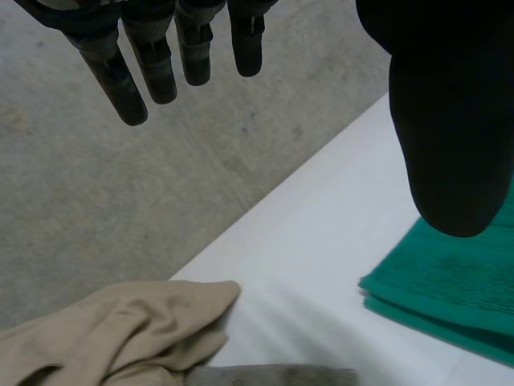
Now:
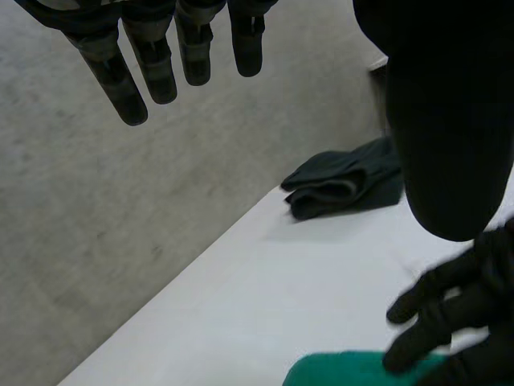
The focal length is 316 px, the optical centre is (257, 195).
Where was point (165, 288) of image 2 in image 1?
[305, 163]
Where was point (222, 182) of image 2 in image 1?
[355, 67]
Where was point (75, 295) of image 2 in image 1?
[237, 162]
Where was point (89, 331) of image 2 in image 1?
[249, 191]
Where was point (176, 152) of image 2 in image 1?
[311, 37]
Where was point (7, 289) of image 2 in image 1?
[194, 151]
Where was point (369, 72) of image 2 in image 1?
out of view
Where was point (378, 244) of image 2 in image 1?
out of view
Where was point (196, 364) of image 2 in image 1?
[346, 197]
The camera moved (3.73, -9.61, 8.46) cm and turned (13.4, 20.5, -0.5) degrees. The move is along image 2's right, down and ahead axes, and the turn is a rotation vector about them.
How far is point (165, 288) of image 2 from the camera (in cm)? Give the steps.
Match in image 1: (305, 163)
Lens distortion: small
Corrected for the turn = (305, 163) rotated by (-13.4, -20.5, 0.5) degrees = (190, 238)
Disparity in y = 238 - 288 = -50 px
Pixels from centre = 238 - 195 = 43 px
Depth = (focal length · move down - pixels from centre · move ahead) / disparity = (316 · (-9.61) - 43 · 8.46) / (-50) = (-3036.76 - 363.78) / (-50) = -3400.54 / (-50) = 68.0 cm
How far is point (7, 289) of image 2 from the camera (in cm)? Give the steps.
Match in image 1: (194, 151)
Lens distortion: small
Corrected for the turn = (194, 151) rotated by (-13.4, -20.5, 0.5) degrees = (62, 224)
Disparity in y = 224 - 289 = -65 px
Pixels from centre = 224 - 195 = 29 px
Depth = (focal length · move down - pixels from centre · move ahead) / disparity = (316 · (-9.61) - 29 · 8.46) / (-65) = (-3036.76 - 245.34) / (-65) = -3282.1 / (-65) = 50.5 cm
